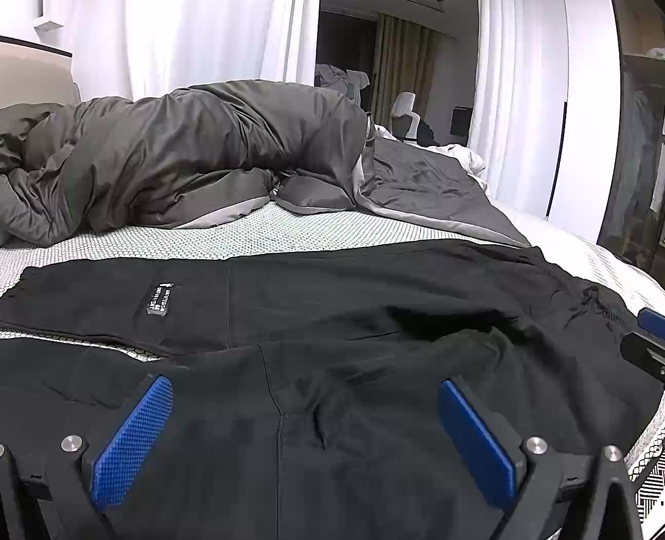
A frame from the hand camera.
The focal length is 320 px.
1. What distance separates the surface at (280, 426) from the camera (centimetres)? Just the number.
18.1
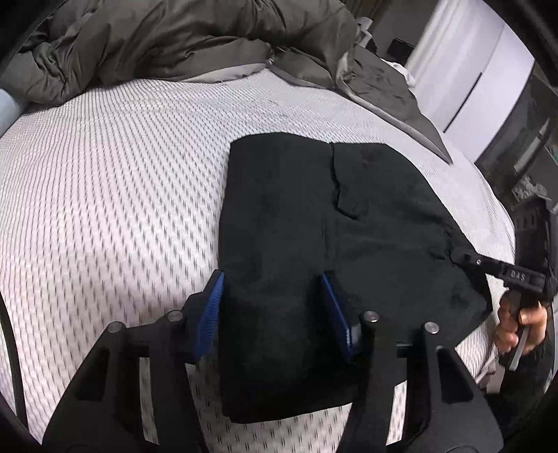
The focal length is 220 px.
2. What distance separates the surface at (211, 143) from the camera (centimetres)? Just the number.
27.2
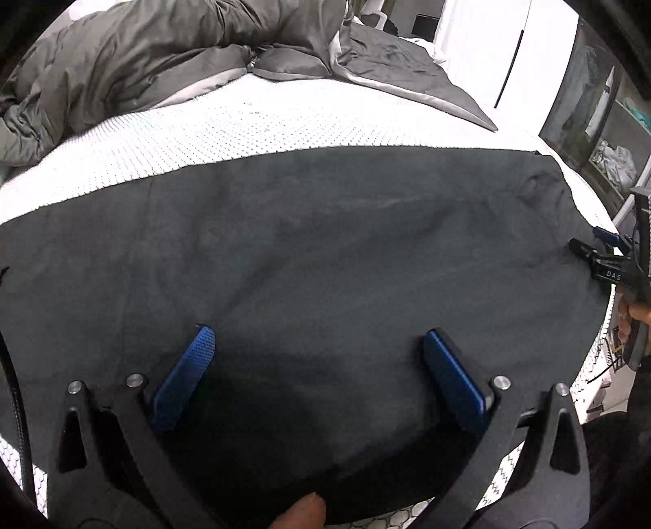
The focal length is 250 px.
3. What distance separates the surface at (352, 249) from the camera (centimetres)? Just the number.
16.5
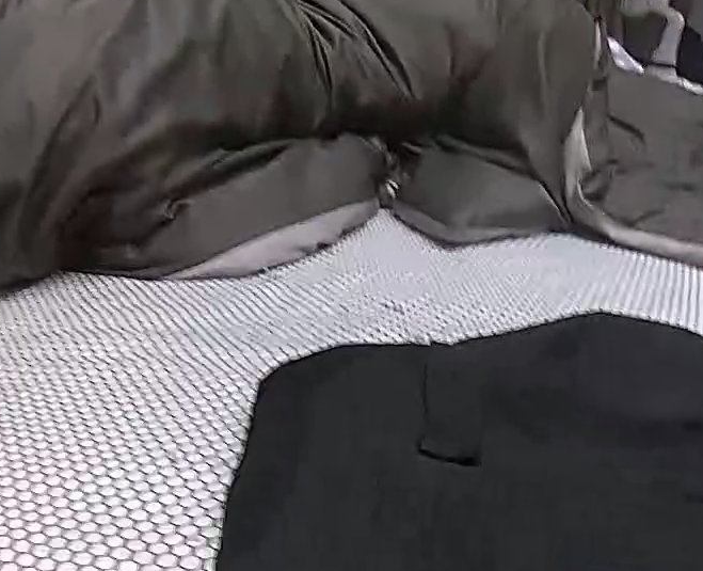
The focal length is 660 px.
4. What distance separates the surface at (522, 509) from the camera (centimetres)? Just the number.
29.8
